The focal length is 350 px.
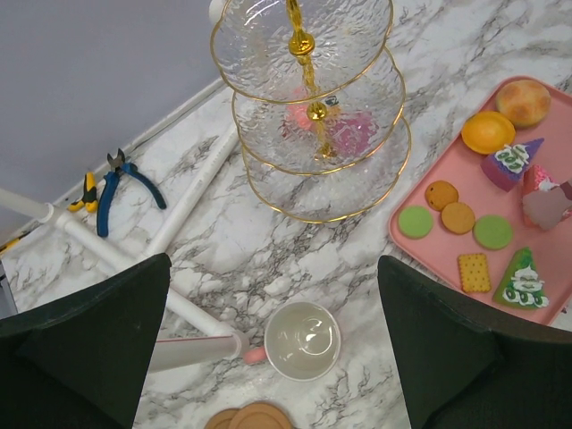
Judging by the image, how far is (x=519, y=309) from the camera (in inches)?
16.42

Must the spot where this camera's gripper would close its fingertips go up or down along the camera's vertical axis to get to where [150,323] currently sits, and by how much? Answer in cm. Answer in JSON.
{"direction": "down", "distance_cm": 2.0}

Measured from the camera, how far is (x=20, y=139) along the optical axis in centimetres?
50.5

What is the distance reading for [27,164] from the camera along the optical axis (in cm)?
54.1

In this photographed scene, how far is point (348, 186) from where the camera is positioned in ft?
1.68

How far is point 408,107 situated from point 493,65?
0.14 m

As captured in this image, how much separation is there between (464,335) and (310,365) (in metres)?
0.36

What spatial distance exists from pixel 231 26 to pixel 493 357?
33.1 cm

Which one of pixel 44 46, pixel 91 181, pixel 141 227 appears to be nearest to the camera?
pixel 44 46

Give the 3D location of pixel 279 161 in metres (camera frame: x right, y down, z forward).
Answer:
(-0.015, -0.088, 0.537)

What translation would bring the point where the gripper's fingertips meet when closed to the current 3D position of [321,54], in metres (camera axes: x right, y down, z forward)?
(0.037, -0.170, 0.172)

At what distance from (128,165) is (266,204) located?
25.3 cm

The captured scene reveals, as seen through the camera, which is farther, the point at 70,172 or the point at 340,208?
the point at 70,172

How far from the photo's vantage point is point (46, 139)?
1.731 feet

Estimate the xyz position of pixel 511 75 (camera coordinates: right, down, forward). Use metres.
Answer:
(0.326, -0.210, 0.506)

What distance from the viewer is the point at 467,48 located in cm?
53.3

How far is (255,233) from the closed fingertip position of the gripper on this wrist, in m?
0.38

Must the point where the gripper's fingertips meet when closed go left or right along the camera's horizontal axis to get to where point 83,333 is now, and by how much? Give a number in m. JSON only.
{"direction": "left", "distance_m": 0.045}

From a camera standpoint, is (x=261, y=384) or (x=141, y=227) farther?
(x=141, y=227)

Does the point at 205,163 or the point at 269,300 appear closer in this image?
the point at 269,300

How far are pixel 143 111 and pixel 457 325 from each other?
0.62 metres

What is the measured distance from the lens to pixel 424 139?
1.665 feet

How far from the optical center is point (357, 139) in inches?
19.75

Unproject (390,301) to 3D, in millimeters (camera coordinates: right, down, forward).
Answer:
(38, 31, 132)

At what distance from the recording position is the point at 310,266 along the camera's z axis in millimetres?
491

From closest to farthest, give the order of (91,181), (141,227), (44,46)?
1. (44,46)
2. (141,227)
3. (91,181)

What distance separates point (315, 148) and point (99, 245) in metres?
0.37
